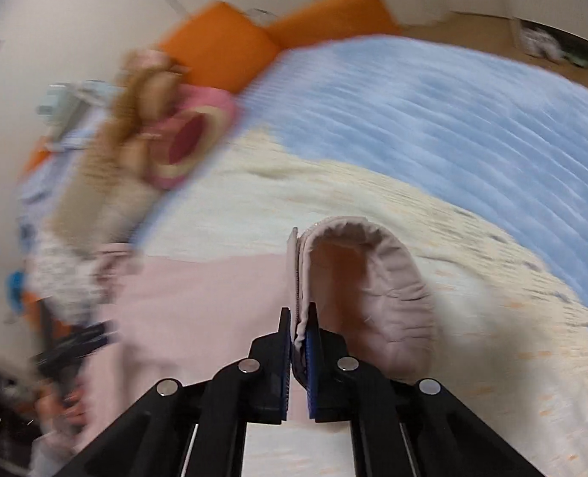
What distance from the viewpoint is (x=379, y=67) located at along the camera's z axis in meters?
0.318

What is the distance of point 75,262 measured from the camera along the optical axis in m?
0.753

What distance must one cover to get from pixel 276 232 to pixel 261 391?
222mm

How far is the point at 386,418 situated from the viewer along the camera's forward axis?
1.95 inches

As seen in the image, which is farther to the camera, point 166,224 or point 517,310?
point 166,224

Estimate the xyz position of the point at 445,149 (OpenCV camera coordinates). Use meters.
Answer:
(0.136, -0.082, 0.199)

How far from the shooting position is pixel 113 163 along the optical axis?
0.675 meters

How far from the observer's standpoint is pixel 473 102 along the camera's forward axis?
0.196 metres

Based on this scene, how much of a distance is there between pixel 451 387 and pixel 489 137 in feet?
0.679

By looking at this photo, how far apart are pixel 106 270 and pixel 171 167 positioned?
1.325ft

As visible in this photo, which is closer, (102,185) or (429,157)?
(429,157)

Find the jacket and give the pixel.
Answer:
[197, 300]

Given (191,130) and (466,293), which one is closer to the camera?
(466,293)

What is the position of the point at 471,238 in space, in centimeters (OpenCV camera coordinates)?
(12.7, -0.1, 15.8)

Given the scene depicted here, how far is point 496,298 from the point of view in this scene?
0.429 feet

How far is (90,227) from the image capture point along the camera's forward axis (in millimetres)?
689

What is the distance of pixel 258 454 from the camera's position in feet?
0.573

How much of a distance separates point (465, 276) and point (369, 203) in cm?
10.6
